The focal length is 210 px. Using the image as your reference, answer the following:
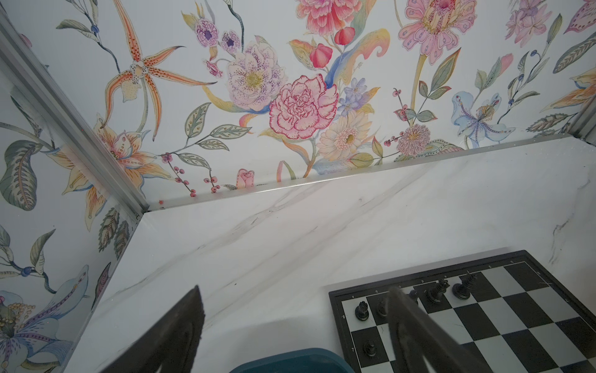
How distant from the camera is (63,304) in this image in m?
0.359

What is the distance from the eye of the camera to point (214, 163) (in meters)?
0.513

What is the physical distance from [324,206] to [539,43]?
1.864ft

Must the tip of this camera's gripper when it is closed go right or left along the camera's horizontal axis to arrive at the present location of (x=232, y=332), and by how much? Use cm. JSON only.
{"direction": "left", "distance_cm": 9.1}

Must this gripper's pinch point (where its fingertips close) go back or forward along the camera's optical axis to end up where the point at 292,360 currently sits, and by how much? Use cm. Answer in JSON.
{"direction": "forward", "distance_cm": 13.4}

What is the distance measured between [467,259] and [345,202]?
0.224 meters

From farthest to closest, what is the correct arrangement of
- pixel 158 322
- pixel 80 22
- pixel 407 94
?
1. pixel 407 94
2. pixel 80 22
3. pixel 158 322

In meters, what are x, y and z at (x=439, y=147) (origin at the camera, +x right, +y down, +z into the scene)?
(0.400, -0.089, 0.581)

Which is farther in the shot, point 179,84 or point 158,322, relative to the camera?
point 179,84

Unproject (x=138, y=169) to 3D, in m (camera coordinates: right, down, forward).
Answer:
(-0.369, -0.025, 0.492)

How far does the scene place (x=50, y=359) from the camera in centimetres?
33.0

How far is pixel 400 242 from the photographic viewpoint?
1.253 feet

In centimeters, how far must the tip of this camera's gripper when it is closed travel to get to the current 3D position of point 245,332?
27.2

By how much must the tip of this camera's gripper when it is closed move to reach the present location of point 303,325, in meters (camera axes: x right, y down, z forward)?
(0.013, 0.145, 0.211)

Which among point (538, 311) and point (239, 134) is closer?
point (538, 311)

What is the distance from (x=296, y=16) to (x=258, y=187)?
35.2 cm

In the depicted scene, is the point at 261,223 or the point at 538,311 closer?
the point at 538,311

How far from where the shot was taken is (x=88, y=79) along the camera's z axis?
1.225 feet

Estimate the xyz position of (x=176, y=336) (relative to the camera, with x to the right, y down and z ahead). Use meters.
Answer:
(-0.042, 0.051, 0.074)

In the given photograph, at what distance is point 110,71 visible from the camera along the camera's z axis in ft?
1.217

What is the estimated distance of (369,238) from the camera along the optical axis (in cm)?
39.4

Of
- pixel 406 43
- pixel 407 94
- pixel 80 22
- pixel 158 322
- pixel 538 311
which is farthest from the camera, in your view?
pixel 407 94

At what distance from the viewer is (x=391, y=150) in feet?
1.848

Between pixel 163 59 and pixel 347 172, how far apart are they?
0.452 meters

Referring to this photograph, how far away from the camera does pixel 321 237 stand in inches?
16.06

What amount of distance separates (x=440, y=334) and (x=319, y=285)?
0.981 ft

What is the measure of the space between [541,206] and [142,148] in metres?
0.828
